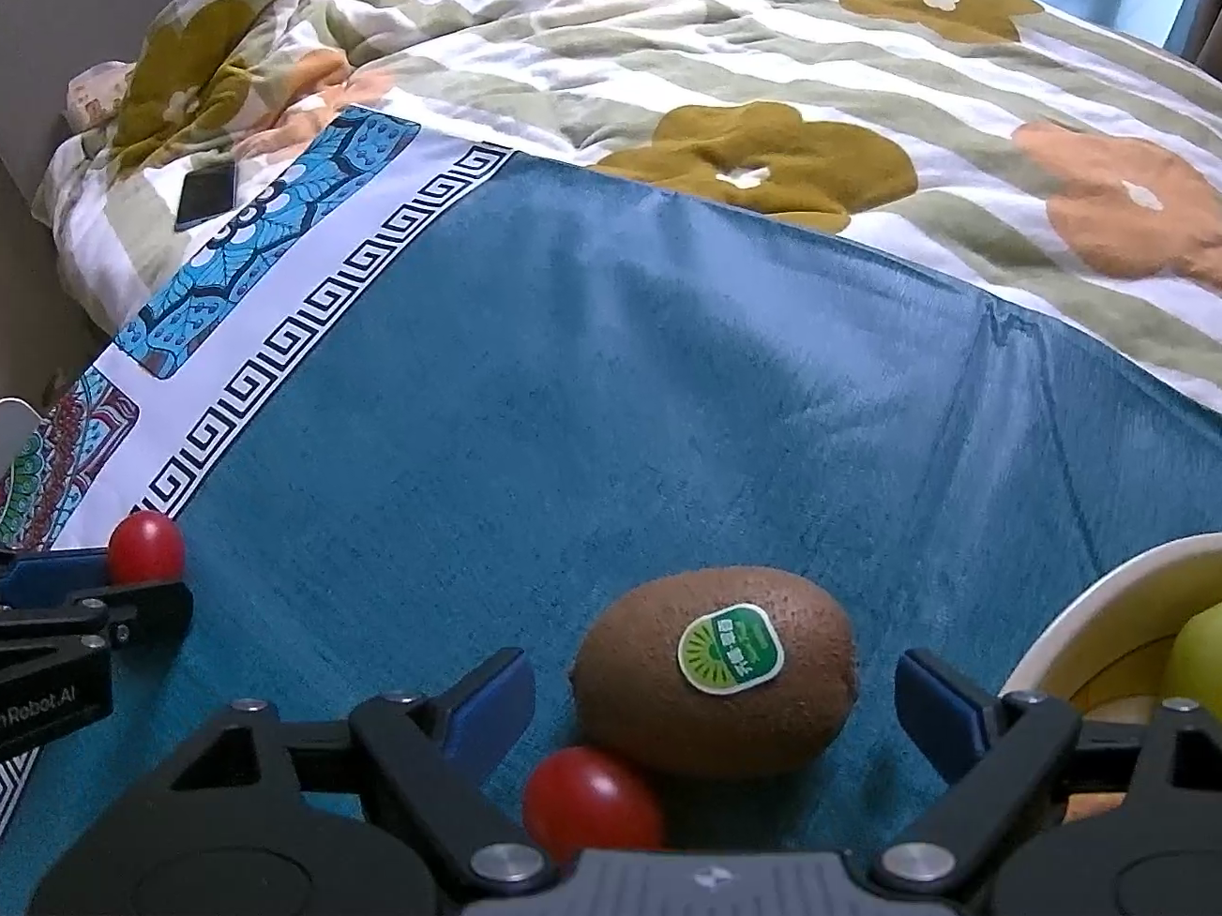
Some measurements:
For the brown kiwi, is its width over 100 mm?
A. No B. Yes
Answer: A
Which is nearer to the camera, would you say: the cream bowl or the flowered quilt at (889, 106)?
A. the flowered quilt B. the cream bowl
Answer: B
